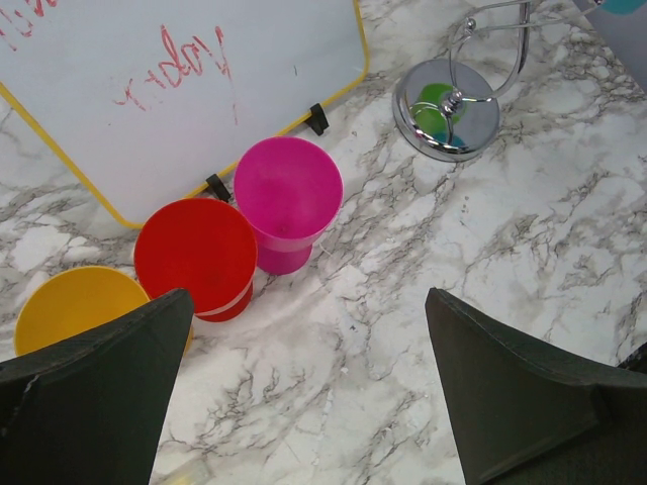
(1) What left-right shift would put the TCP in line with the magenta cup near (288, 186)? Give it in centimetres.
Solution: Around 2.9 centimetres left.
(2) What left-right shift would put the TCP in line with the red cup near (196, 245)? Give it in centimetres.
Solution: Around 10.1 centimetres left.
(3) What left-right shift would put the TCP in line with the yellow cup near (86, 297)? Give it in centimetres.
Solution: Around 16.9 centimetres left.
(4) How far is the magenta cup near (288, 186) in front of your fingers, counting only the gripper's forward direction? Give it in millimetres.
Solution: 200 millimetres more.
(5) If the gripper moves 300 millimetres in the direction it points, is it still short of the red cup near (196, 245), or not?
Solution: No.
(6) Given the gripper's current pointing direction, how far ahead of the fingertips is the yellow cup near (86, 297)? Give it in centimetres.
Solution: Around 7.5 centimetres forward.
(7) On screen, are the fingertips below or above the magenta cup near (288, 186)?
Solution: The fingertips appear below the magenta cup near (288, 186) in the picture.
